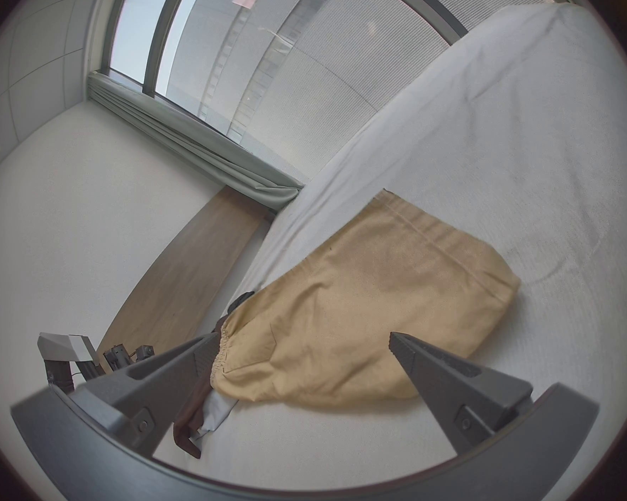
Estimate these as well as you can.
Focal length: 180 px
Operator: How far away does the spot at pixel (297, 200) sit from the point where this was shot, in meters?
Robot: 1.057 m
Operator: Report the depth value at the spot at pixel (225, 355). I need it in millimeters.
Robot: 335 mm
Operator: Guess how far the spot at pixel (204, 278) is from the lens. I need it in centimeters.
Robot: 92.1 cm
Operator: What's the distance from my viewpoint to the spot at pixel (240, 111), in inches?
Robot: 39.0 in
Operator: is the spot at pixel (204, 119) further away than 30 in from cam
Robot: yes
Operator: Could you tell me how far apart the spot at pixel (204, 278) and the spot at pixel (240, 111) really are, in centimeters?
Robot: 110.6 cm
